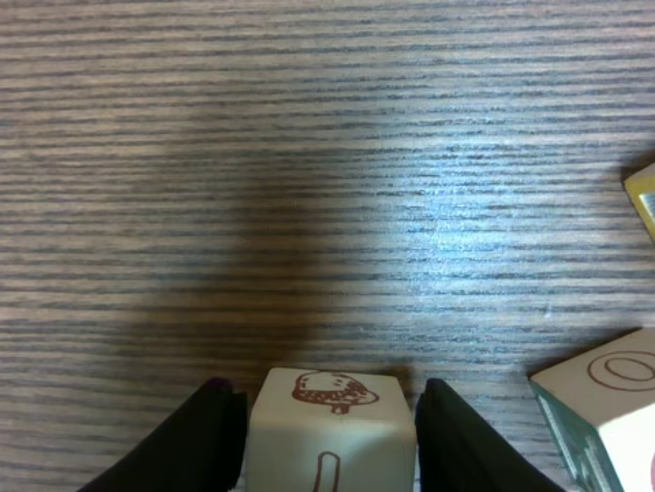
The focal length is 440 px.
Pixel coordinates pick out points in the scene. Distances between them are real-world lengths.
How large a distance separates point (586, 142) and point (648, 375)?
2.08 inches

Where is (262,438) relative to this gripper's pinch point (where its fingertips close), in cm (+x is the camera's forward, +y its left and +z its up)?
(-1.6, 0.8, -0.1)

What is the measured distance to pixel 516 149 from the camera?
0.106m

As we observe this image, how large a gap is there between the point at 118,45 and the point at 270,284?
0.071 meters

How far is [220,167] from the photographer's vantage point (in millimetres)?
109

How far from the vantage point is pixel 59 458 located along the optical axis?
0.113m

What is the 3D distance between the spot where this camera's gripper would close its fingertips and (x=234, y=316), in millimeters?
30

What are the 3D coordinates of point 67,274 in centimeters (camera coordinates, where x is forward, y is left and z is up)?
(11.2, 6.7, -0.7)

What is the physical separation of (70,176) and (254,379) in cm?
6.9

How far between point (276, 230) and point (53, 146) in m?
0.061

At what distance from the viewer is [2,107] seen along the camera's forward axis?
0.365 ft

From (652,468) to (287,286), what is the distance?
0.078m

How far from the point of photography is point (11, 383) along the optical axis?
0.370 feet

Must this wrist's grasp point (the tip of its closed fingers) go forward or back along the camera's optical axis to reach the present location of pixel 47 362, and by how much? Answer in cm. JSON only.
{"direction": "forward", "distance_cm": 1.7}

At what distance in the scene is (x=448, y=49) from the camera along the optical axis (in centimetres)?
10.7

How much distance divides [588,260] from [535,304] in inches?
0.63

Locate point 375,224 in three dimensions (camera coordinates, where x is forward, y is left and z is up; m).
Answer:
(0.108, -0.012, 0.005)

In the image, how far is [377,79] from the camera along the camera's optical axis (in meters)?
0.108

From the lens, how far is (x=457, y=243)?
0.107m

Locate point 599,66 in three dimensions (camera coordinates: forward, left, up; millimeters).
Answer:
(106, -65, 43)

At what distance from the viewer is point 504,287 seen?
10.7 centimetres

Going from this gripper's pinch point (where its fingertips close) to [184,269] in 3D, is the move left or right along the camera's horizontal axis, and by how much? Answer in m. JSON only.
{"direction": "left", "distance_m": 0.032}
